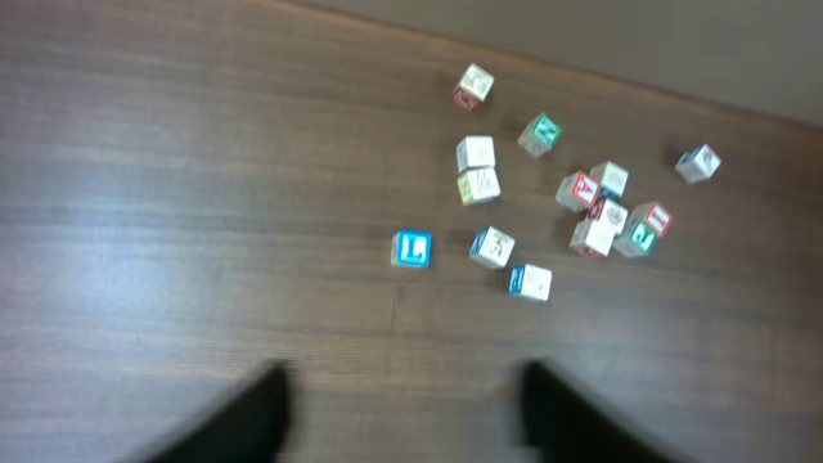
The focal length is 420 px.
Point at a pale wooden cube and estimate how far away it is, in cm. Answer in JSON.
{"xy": [476, 148], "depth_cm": 42.2}
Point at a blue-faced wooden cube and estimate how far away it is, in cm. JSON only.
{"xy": [413, 242], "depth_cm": 38.9}
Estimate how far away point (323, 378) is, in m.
0.379
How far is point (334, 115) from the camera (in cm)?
42.3
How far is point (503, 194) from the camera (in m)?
0.454
